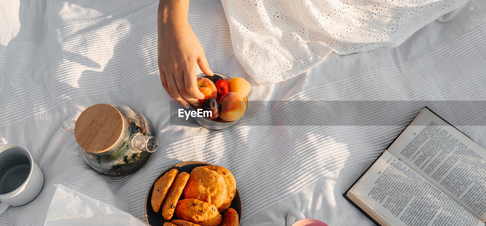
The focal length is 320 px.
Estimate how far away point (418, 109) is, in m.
0.762
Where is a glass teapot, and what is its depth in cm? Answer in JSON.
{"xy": [113, 138], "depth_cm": 50.8}
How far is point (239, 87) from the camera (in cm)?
67.2
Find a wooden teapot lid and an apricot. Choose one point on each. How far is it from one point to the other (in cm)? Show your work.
Wooden teapot lid: pixel (98, 128), depth ≈ 51.5 cm
Apricot: pixel (232, 107), depth ≈ 61.7 cm
Offset in the image plane ≈ 21.5 cm
Depth offset = 61.7 - 51.5 = 10.2 cm
Straight-line distance = √(offset in the image plane² + depth offset²) = √(21.5² + 10.2²) = 23.8 cm
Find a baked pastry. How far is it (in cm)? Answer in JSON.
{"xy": [174, 195], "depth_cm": 52.3}
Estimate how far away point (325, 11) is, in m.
0.732
